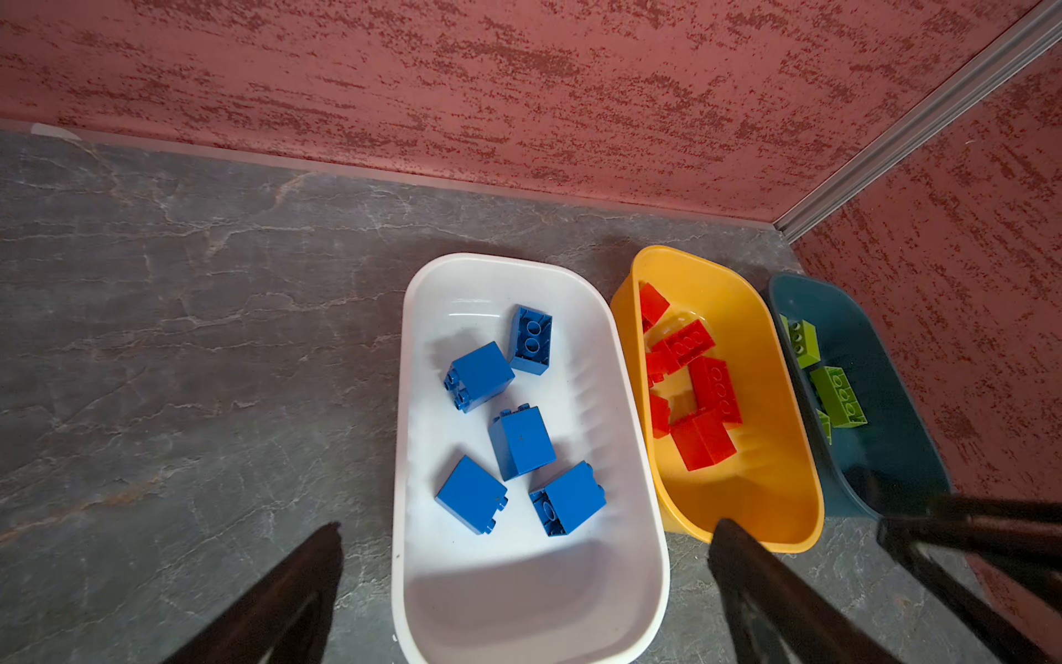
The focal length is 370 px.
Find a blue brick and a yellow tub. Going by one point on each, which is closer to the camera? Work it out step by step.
Blue brick: at (521, 444), depth ≈ 26.3 cm
Yellow tub: at (761, 489), depth ≈ 33.6 cm
Depths: 26.3 < 33.6
Answer: blue brick
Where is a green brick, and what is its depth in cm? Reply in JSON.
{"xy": [827, 377], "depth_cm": 43.6}
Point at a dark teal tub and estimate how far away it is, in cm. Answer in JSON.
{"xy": [883, 473], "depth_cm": 40.6}
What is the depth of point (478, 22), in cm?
29.7
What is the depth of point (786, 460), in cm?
32.4
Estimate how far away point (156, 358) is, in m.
0.241
